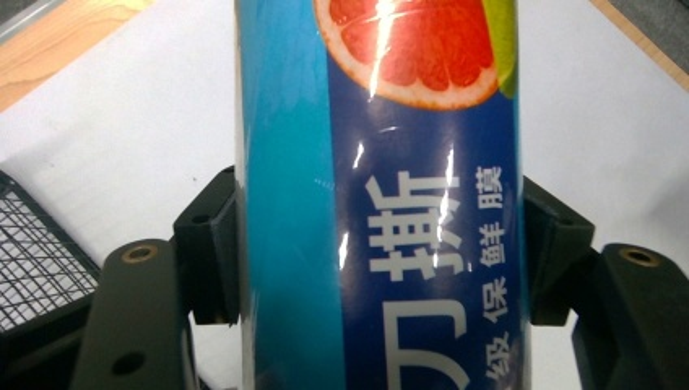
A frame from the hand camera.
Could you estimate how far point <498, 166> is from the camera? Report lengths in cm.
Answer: 6.7 centimeters
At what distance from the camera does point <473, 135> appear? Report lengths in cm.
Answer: 6.4 centimeters
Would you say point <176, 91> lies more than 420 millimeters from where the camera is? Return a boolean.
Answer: false
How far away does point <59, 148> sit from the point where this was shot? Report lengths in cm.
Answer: 25.4 centimeters
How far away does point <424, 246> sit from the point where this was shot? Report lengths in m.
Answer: 0.062 meters
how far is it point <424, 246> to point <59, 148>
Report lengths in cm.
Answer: 29.6 centimeters
